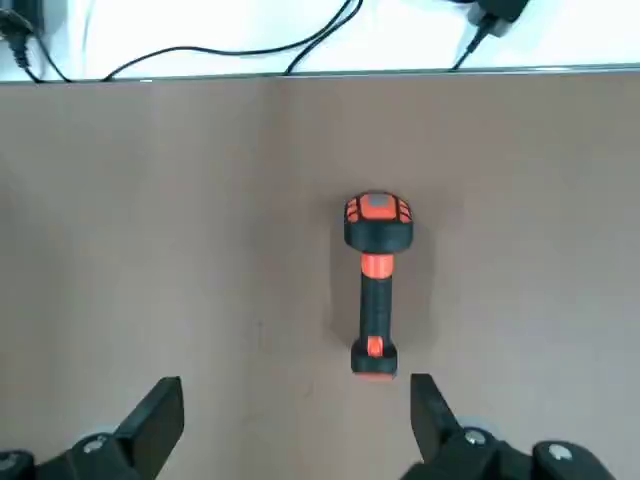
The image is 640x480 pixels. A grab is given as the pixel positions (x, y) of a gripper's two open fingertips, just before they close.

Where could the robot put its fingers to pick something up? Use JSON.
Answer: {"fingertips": [[350, 282], [400, 281]]}

